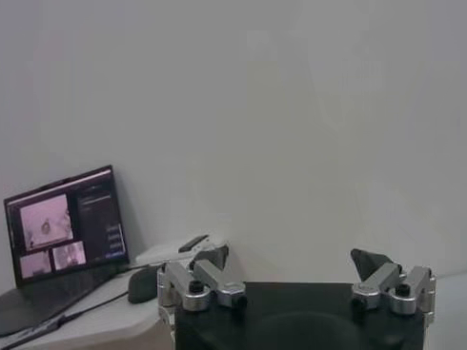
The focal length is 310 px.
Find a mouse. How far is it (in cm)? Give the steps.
Location: (142, 280)
Edge pixels: (141, 301), (144, 268)
Apparent size = √((144 - 141)² + (301 - 268)²) = 33 px
Real size ≈ 5.8 cm
Distance = focal length × real size / apparent size = 310 × 5.8 / 33 = 54.5 cm
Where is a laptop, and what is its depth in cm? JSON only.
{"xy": [66, 236], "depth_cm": 81.9}
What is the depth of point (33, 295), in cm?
71.1
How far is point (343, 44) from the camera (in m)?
0.669
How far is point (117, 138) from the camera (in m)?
0.798
